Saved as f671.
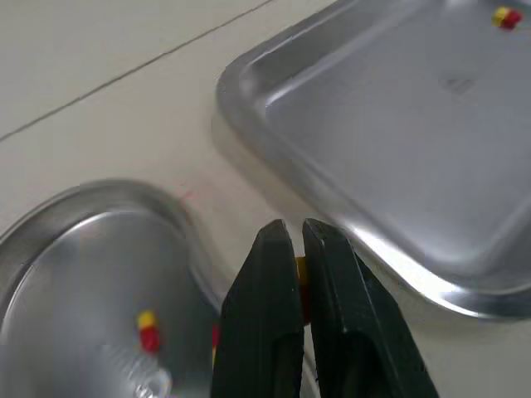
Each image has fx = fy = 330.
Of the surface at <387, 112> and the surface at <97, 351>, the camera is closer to the surface at <97, 351>.
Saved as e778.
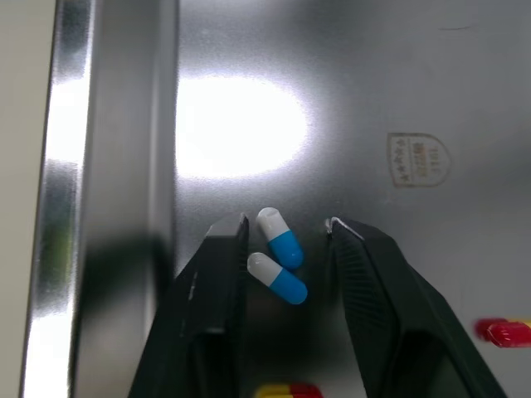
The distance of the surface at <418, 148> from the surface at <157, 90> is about 93 mm.
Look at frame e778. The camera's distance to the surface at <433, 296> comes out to 64 mm.
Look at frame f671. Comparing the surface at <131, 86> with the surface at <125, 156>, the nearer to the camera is the surface at <125, 156>.
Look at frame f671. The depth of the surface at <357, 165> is 198 mm.
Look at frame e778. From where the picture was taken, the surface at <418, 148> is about 115 mm away.
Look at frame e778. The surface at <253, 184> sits 107 mm from the camera.
